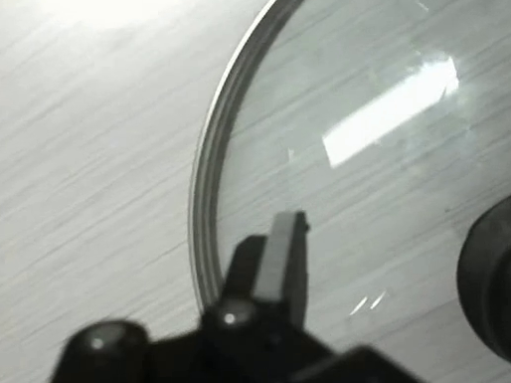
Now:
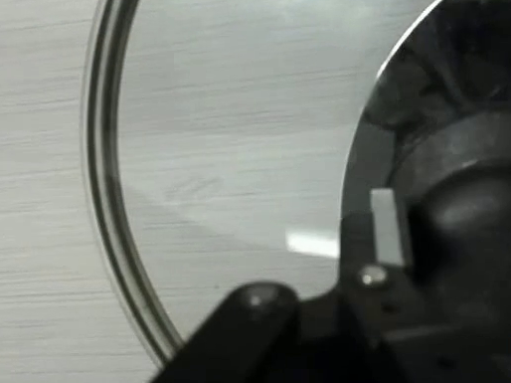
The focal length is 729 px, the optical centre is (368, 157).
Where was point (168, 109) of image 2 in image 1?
[466, 38]
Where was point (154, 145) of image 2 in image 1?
[463, 109]
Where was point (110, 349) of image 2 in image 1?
out of view
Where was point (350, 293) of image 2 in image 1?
on the gripper
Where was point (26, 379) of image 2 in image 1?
out of view
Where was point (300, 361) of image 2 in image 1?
on the gripper
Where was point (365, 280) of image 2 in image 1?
on the gripper
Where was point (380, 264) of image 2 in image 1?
on the gripper
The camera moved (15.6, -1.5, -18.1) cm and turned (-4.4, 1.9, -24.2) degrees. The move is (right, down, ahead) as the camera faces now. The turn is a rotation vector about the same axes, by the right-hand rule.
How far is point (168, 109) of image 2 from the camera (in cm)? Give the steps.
Same point in image 1: (466, 38)
Lens distortion: small
With the camera's turn undone = (466, 38) rotated by (4.4, -1.9, 24.2) degrees = (495, 28)
Disparity in x = 495 − 168 = 327 px
Pixels from centre = 495 − 368 = 127 px
Depth = (focal length × move right − pixels from centre × move ahead) / disparity = (729 × 15.6 − 127 × (-18.1)) / 327 = (11372.4 − (-2298.7)) / 327 = 13671.1 / 327 = 41.8 cm
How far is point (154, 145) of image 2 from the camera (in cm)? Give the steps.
Same point in image 1: (463, 109)
Lens distortion: small
With the camera's turn undone = (463, 109) rotated by (4.4, -1.9, 24.2) degrees = (463, 93)
Disparity in x = 463 − 154 = 309 px
Pixels from centre = 463 − 368 = 95 px
Depth = (focal length × move right − pixels from centre × move ahead) / disparity = (729 × 15.6 − 95 × (-18.1)) / 309 = (11372.4 − (-1719.5)) / 309 = 13091.9 / 309 = 42.4 cm
